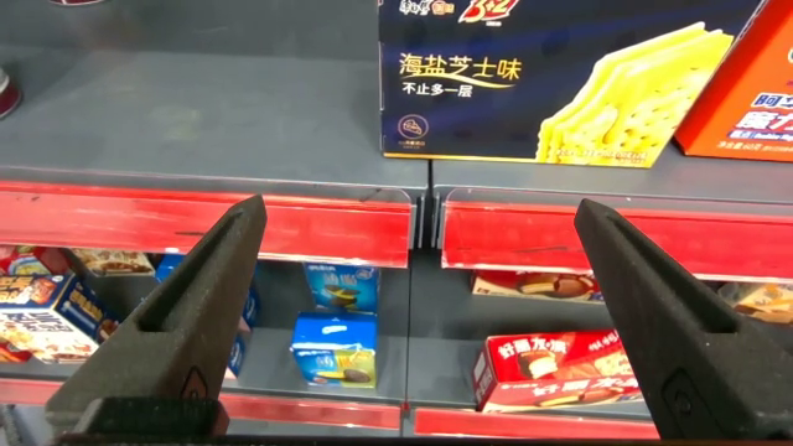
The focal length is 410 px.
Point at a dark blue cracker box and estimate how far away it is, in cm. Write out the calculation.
Pixel: (335, 340)
Endpoints: (291, 349), (374, 351)
Size in the image = sqrt((374 - 291)^2 + (351 - 349)^2) = 83 px
Real size: about 9.9 cm
Depth = focal length * real size / size in the image = 410 * 9.9 / 83 = 48.9 cm
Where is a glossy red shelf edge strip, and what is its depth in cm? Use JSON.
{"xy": [439, 421], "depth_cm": 55.1}
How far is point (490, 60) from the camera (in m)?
0.196
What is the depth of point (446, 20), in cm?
18.2
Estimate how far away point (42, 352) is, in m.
0.546
